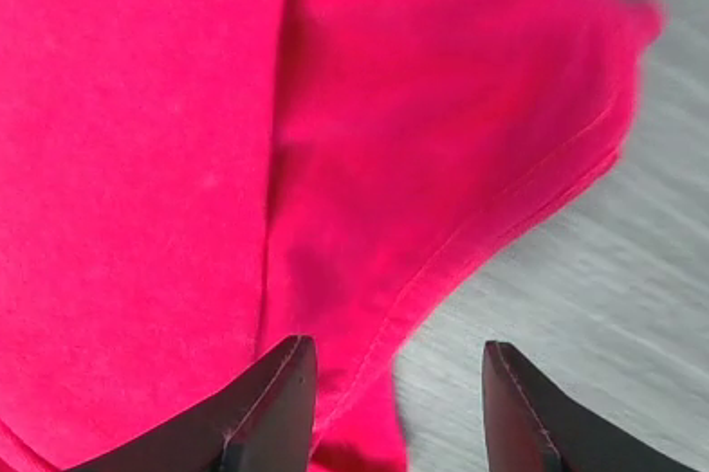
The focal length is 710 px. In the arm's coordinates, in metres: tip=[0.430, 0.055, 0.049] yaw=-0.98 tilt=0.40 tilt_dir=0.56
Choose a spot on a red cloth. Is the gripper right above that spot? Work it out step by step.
Red cloth: at (83, 213)
Where the gripper would land: (396, 291)
Gap right in the picture ≈ -0.072 m
Gap up in the picture ≈ 0.020 m
Picture right, in the arm's axes = (cos(yaw), sin(yaw)) = (cos(-0.98), sin(-0.98)) = (0.557, -0.830)
Picture up, in the arm's axes = (-sin(yaw), cos(yaw)) = (0.830, 0.557)
Move = gap right · picture right + gap up · picture up = -0.072 · (0.557, -0.830) + 0.020 · (0.830, 0.557) = (-0.024, 0.071) m
Goal = tip + move = (0.430, 0.055) + (-0.024, 0.071) = (0.406, 0.126) m
Length of the move = √((-0.024)² + 0.071²) = 0.075 m
Lined up (within 0.02 m)? 0.075 ≥ 0.02, so no
